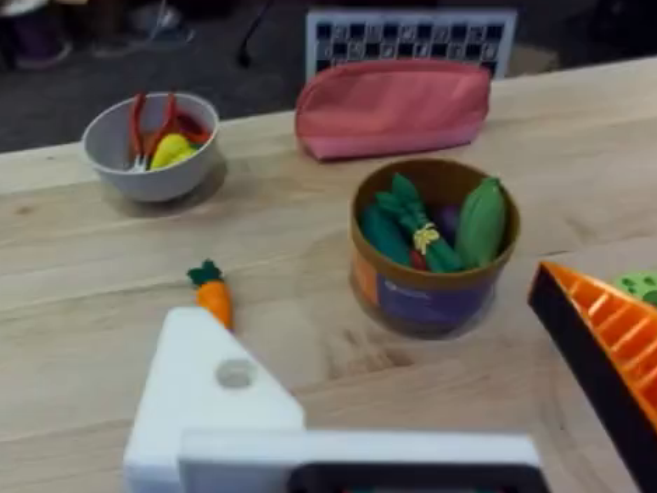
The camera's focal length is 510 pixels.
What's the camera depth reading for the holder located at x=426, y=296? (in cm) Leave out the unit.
40.3
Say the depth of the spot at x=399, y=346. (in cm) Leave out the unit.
45.4
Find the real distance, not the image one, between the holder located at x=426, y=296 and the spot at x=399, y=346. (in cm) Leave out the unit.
7.2
